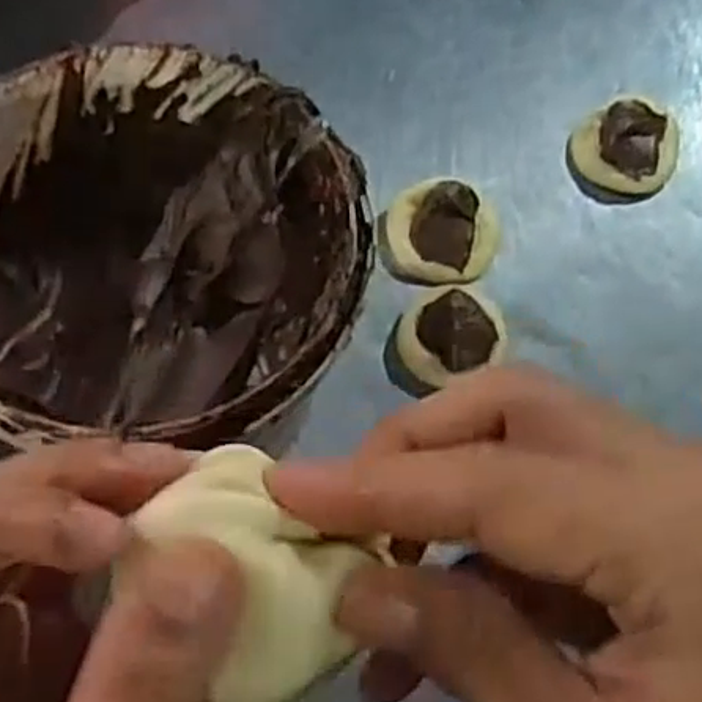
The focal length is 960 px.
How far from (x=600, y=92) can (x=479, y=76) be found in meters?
0.09

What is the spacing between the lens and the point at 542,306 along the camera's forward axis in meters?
0.66

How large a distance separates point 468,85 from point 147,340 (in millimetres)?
332

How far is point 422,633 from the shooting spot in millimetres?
181

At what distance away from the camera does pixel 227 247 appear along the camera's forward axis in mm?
531

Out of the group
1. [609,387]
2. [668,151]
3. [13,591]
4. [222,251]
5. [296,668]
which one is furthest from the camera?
[668,151]

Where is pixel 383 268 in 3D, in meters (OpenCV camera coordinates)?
(0.023, -0.057, 0.662)

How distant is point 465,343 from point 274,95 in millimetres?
204

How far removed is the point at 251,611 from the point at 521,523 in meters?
0.05

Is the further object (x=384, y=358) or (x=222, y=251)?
(x=384, y=358)

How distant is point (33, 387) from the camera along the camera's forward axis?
52.2cm

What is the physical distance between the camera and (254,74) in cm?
51.0

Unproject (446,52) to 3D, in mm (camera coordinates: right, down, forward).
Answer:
(73, -226, 729)

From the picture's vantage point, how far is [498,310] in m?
0.64

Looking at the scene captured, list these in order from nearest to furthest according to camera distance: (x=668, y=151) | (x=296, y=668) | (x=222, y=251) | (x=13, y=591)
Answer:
(x=296, y=668) < (x=13, y=591) < (x=222, y=251) < (x=668, y=151)

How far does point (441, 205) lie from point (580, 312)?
0.12m

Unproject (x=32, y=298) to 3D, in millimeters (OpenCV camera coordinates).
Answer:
(-178, -29, 541)

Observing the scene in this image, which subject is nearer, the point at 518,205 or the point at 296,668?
the point at 296,668

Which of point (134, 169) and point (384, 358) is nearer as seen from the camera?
point (134, 169)

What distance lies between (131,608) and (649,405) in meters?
0.50

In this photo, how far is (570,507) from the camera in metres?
0.17

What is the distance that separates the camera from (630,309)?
2.140 feet

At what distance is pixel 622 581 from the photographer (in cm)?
16.3
